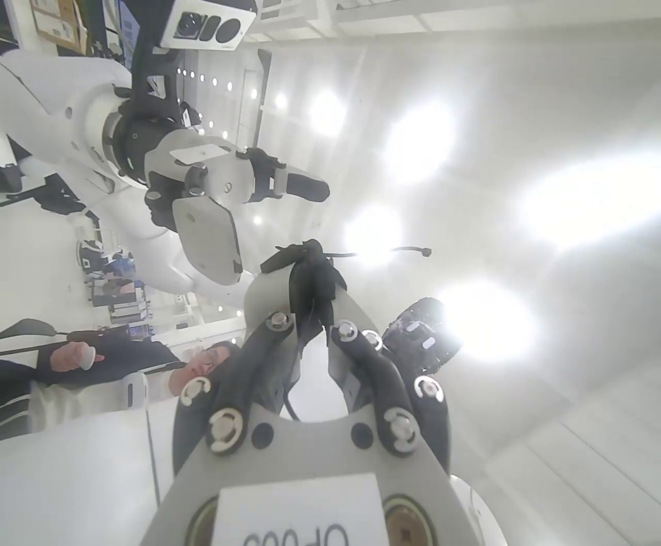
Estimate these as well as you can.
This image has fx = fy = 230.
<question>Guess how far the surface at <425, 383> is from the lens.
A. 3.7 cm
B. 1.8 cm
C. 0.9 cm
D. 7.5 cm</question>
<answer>D</answer>
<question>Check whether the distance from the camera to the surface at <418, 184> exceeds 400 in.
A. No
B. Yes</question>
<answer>A</answer>
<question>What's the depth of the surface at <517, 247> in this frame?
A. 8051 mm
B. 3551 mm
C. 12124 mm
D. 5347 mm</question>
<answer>B</answer>
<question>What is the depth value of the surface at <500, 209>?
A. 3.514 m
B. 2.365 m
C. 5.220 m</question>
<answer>A</answer>
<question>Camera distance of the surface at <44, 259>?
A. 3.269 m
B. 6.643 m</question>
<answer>A</answer>
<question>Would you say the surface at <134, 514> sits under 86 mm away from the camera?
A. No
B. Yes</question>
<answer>A</answer>
